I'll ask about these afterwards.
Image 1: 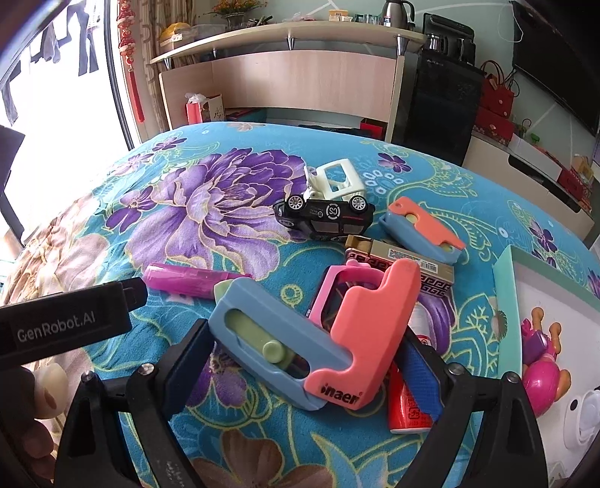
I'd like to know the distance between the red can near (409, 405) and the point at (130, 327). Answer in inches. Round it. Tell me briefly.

roughly 5 in

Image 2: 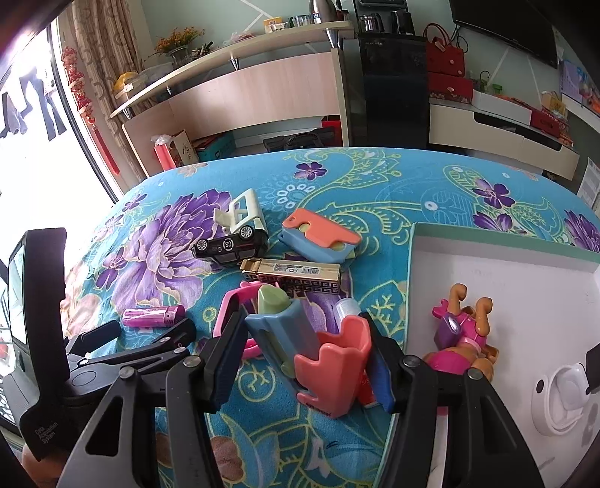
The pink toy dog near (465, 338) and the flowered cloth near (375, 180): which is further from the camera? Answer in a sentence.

It's the flowered cloth.

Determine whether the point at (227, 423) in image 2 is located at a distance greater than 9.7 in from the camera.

no

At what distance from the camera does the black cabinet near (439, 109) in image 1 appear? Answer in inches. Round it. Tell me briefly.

Maybe 31 in.

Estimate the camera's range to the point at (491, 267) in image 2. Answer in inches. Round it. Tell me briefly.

Around 6 in.

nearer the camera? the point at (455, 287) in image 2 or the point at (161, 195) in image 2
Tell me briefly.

Closer: the point at (455, 287) in image 2

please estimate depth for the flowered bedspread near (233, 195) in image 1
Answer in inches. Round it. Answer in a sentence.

It's 8 in away.

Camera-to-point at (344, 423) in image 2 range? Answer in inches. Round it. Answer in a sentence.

That's 4 in.

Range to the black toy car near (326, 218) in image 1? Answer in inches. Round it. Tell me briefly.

Maybe 6 in.

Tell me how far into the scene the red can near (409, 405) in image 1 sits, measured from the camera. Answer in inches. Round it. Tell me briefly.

About 3 in from the camera.

